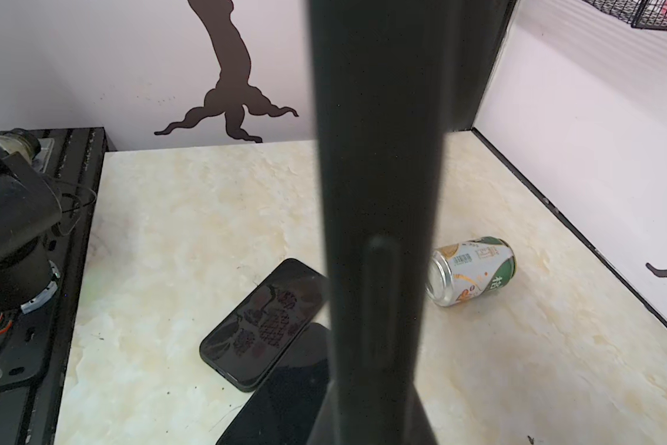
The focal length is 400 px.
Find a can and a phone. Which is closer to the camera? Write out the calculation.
Can: pixel (475, 265), depth ≈ 48.2 cm
Phone: pixel (248, 341), depth ≈ 41.1 cm
Compare the depths: 41.1 < 48.2
Answer: phone
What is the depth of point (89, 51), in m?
0.596
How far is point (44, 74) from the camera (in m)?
0.592
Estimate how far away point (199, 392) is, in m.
0.373
